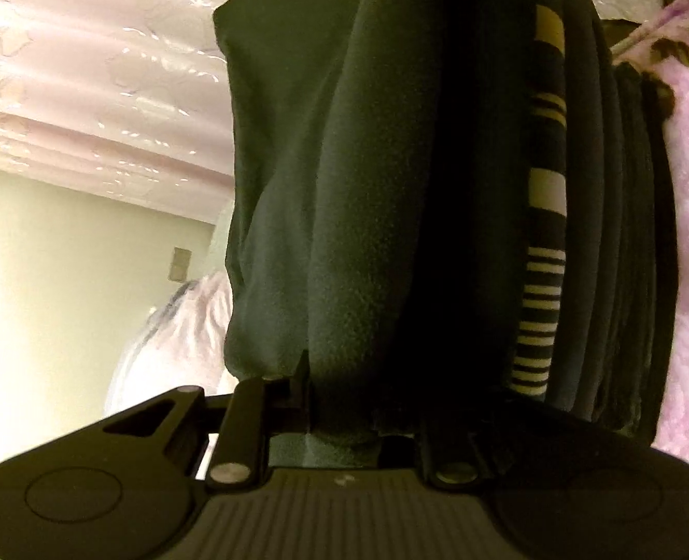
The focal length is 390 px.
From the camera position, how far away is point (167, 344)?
94.4 centimetres

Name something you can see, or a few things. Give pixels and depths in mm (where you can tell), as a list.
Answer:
- dark fleece garment [352, 197]
- pale pink embroidered curtain [67, 68]: 845 mm
- cream wall [40, 260]: 1319 mm

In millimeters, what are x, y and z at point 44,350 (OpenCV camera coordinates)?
(-1293, 310, 1256)

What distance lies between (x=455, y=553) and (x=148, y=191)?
68.76 inches

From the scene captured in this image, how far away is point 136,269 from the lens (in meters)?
1.589

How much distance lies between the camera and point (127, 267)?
1566 mm

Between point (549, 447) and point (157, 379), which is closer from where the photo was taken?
point (549, 447)

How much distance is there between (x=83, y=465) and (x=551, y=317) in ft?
0.418

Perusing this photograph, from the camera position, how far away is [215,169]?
4.382 ft

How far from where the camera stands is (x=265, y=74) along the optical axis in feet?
0.730

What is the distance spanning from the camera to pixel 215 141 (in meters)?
1.205

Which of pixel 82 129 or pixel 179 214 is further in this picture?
pixel 179 214

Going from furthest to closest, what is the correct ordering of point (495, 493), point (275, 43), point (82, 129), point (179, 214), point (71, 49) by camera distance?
point (179, 214), point (82, 129), point (71, 49), point (275, 43), point (495, 493)

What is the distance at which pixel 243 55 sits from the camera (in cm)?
23.1

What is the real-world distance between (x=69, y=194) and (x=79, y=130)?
19.73 inches

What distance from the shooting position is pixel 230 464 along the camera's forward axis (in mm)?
63

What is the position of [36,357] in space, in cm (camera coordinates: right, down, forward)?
(-132.9, 33.7, 122.5)

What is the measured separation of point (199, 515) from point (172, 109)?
1295 mm
